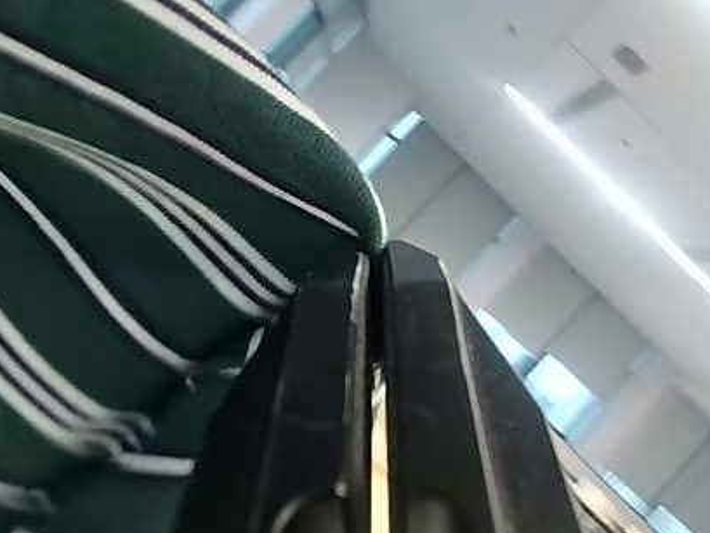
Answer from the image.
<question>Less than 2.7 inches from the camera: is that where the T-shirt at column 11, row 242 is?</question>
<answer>no</answer>
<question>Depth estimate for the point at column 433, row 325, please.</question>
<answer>~2.7 inches</answer>
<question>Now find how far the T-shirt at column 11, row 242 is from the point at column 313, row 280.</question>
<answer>~2.4 inches</answer>
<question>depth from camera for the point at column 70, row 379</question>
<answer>~4.1 inches</answer>
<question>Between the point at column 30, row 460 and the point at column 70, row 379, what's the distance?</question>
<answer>~0.7 inches</answer>
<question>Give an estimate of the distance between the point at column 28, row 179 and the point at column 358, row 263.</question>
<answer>~2.4 inches</answer>
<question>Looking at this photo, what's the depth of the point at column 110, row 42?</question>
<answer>~2.9 inches</answer>
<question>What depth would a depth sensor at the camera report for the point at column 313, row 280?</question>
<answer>~3.2 inches</answer>
